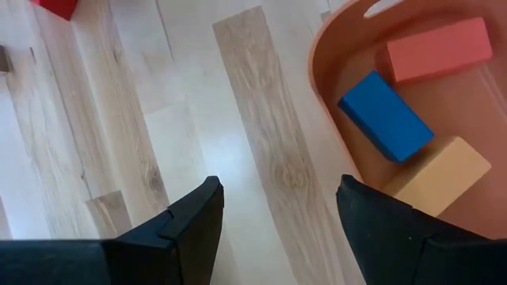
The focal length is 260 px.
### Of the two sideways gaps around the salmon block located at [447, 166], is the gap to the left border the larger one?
yes

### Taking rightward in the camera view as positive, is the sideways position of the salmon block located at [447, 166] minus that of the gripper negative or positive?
positive

